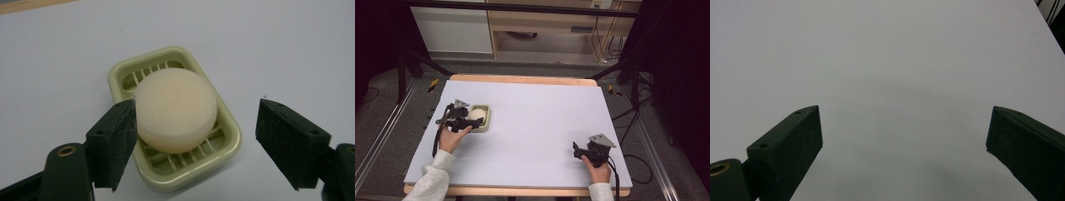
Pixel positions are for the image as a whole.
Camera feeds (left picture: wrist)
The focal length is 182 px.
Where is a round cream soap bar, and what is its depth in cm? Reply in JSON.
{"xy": [176, 109], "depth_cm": 13.3}
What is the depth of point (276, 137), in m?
0.083
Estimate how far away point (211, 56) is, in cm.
22.4
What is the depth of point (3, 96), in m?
0.190
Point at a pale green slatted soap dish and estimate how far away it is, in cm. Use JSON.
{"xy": [226, 154], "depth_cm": 13.4}
